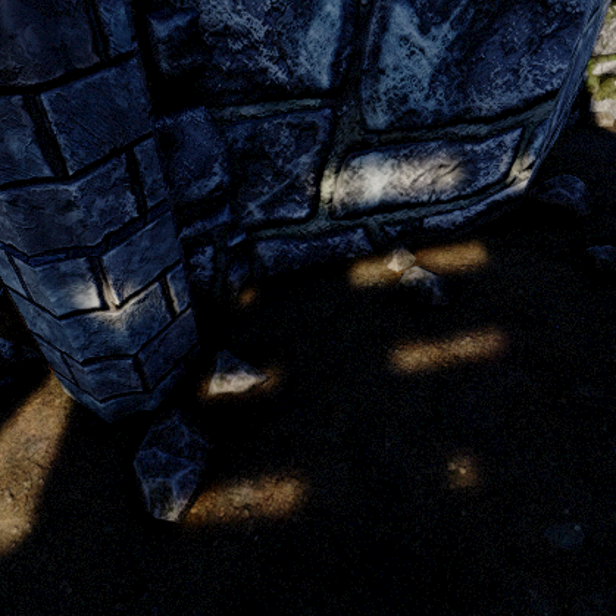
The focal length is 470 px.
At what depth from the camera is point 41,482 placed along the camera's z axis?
191 centimetres

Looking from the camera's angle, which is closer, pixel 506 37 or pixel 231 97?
pixel 231 97

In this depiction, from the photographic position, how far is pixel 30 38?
39.7 inches

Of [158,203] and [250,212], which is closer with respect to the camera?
[158,203]

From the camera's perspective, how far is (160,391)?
6.66 feet

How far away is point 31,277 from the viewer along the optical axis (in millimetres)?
1472

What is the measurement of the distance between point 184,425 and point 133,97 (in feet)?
3.95

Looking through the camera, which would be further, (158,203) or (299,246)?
(299,246)

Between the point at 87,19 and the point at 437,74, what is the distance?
4.56 ft

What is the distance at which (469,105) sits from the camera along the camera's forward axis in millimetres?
2063

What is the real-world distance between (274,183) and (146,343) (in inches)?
35.2

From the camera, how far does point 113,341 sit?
5.66ft

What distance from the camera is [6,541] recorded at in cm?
179

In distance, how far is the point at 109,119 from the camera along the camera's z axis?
1277mm

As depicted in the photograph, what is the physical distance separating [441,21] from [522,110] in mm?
722

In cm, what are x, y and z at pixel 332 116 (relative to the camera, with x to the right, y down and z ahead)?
(10, -81, 194)

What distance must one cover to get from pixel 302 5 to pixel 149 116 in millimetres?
687

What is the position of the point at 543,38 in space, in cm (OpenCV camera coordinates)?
(102, -118, 203)

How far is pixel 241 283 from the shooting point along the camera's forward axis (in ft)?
7.75

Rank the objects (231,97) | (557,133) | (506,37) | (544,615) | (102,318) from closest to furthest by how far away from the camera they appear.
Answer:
(544,615) < (102,318) < (231,97) < (506,37) < (557,133)

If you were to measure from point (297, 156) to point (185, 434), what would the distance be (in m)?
1.24

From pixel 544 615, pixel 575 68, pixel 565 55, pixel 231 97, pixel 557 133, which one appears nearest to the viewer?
pixel 544 615

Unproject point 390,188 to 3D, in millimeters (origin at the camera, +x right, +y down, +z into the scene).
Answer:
(391, -586, 2270)
